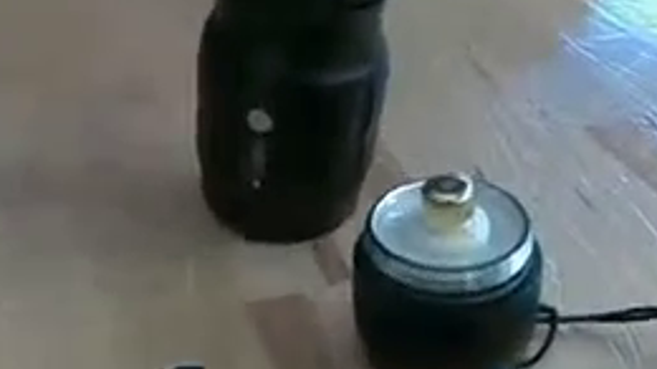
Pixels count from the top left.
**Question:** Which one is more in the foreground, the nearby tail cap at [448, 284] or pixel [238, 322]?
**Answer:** The nearby tail cap at [448, 284]

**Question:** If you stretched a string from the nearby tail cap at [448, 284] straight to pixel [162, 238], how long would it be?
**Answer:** Around 6.2 cm

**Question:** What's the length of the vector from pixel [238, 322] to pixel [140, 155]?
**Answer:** Around 5.8 cm

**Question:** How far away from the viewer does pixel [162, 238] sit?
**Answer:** Around 15.4 cm

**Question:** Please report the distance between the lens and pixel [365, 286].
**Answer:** Around 12.2 cm

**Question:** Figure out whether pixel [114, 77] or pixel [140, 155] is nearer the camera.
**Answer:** Pixel [140, 155]

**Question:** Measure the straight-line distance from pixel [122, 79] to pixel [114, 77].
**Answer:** Around 0.3 cm

